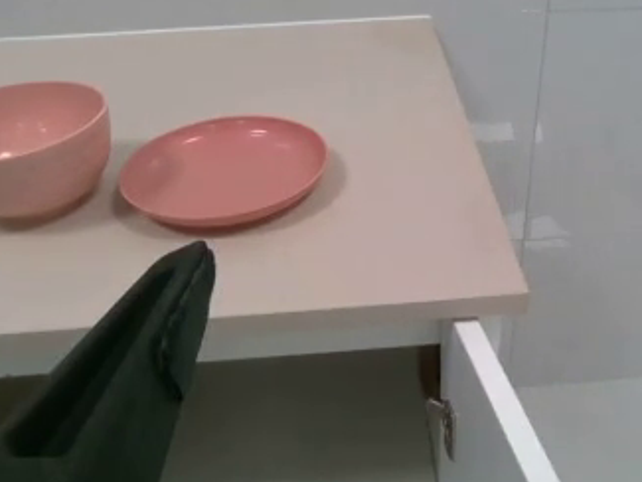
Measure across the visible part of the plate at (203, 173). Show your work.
Real span: about 16.6 cm
Edges: (119, 182), (327, 161)
Span in pixels = sqrt((327 - 119)^2 + (182 - 161)^2) = 209 px
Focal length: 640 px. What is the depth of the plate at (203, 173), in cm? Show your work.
Depth = focal length * real span / span in pixels = 640 * 16.6 / 209 = 50.8 cm
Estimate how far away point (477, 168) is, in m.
0.542
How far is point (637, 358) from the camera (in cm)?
133.6
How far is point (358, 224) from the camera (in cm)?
48.9
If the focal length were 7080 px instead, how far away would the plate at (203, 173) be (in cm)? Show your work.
Depth = focal length * real span / span in pixels = 7080 * 16.6 / 209 = 562.3 cm
